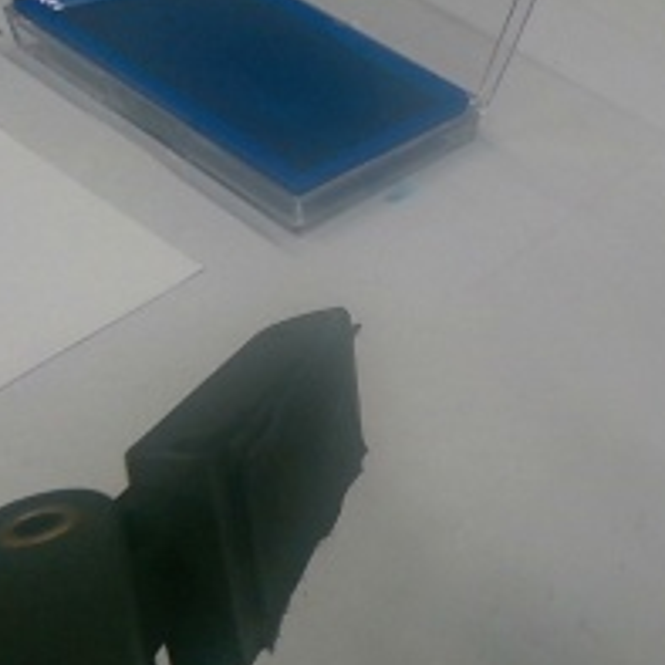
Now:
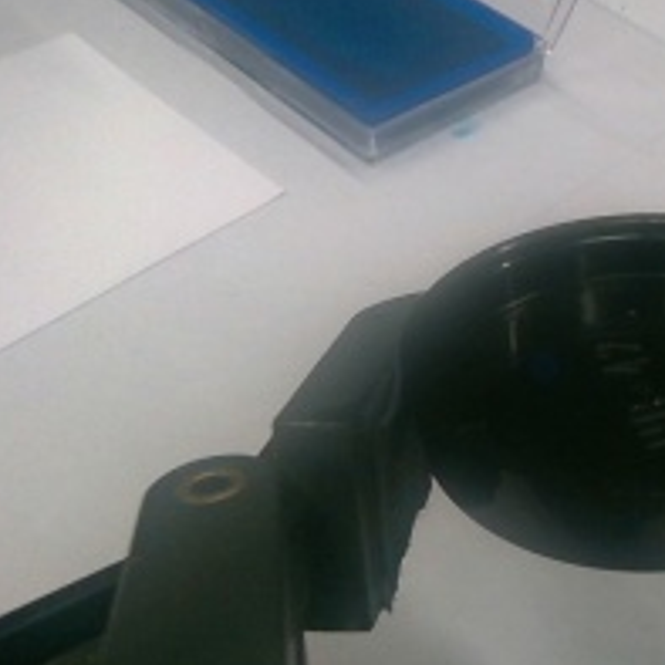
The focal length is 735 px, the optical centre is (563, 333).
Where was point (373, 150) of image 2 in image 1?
[299, 219]
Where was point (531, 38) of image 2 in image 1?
[465, 96]
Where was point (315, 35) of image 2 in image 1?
[234, 98]
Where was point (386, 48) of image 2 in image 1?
[311, 111]
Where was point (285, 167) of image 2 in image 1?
[203, 240]
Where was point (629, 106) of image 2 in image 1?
[568, 163]
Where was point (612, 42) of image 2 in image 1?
[547, 98]
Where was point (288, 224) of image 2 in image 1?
[207, 304]
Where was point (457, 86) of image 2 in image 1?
[389, 148]
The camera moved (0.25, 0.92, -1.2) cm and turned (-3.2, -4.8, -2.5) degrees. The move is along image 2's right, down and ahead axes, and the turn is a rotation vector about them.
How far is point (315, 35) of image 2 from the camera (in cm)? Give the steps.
Same point in image 1: (234, 98)
Lens distortion: small
With the camera's turn undone = (234, 98) rotated by (3.2, 4.8, 2.5) degrees = (311, 48)
Shift in y = 48 − 35 = 13 px
Pixels from centre = 48 − 333 = -285 px
Depth = (focal length × move down − pixels from centre × move ahead) ÷ shift = (735 × 0.92 − (-285) × (-1.2)) ÷ 13 = (676.2 − 342) ÷ 13 = 334.2 ÷ 13 = 25.7 cm
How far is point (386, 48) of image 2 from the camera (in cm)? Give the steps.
Same point in image 1: (311, 111)
Lens distortion: small
With the camera's turn undone = (311, 111) rotated by (3.2, 4.8, 2.5) degrees = (385, 62)
Shift in y = 62 − 48 = 14 px
Pixels from centre = 62 − 333 = -271 px
Depth = (focal length × move down − pixels from centre × move ahead) ÷ shift = (735 × 0.92 − (-271) × (-1.2)) ÷ 14 = (676.2 − 325.2) ÷ 14 = 351 ÷ 14 = 25.1 cm
